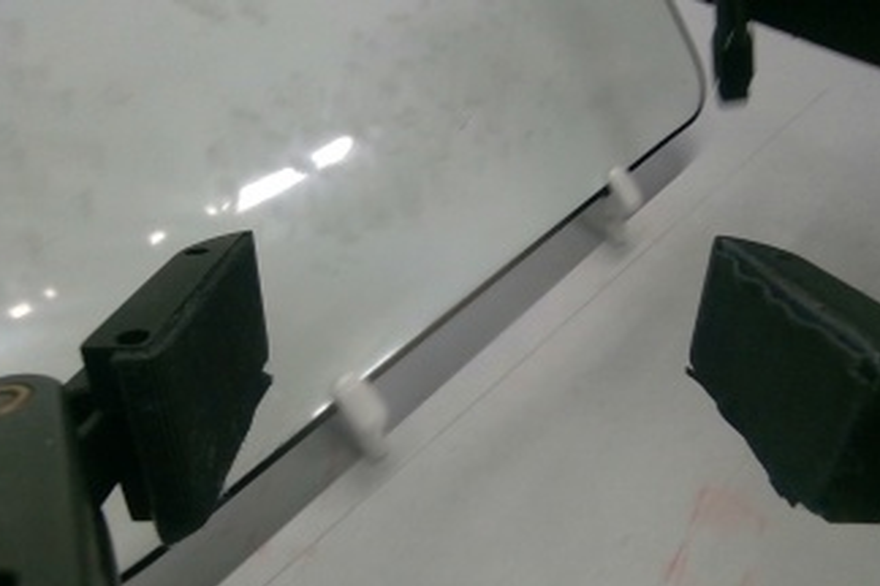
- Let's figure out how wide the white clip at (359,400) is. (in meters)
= 0.015
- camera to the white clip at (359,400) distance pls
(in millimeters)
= 202
